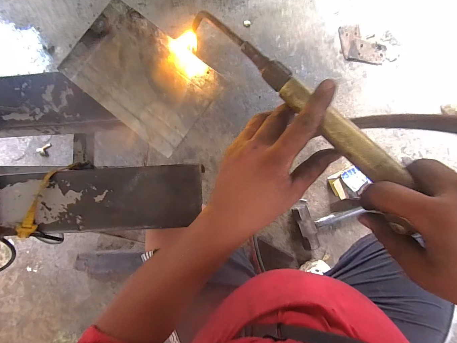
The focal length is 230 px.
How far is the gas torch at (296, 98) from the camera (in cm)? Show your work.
Opposite edges: (195, 17), (414, 230)
Physical size ≈ 33.5 cm
Apparent size = sqrt((414 - 195)^2 + (230 - 17)^2) = 305 px
Distance from the camera = focal length * physical size / apparent size = 230 * 33.5 / 305 = 25.3 cm
